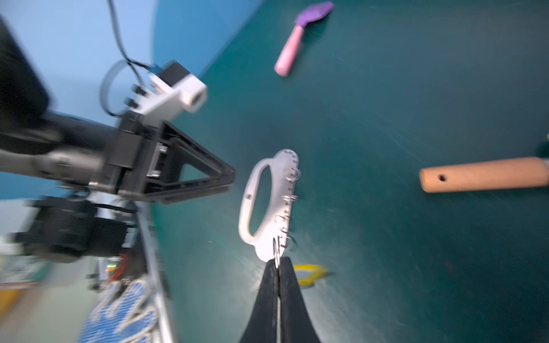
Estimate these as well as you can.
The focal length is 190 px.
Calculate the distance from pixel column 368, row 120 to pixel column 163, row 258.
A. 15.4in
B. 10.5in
A
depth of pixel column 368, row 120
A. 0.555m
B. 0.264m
B
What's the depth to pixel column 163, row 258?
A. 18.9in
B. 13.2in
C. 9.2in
B
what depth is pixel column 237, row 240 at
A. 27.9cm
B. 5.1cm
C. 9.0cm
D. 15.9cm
A
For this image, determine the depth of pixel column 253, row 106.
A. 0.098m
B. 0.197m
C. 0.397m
C
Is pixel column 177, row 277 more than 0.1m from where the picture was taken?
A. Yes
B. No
A
